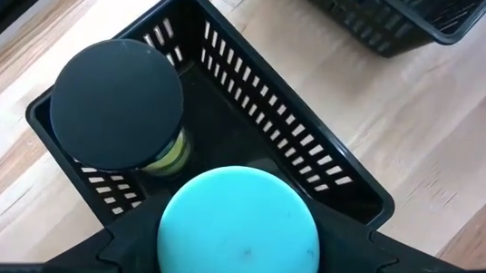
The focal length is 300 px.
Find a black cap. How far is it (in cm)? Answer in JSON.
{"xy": [117, 103], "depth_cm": 9.6}
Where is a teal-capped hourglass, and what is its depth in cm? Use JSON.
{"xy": [236, 219], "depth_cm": 7.7}
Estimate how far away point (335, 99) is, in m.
0.20
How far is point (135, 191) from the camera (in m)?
0.19
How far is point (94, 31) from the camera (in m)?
0.21
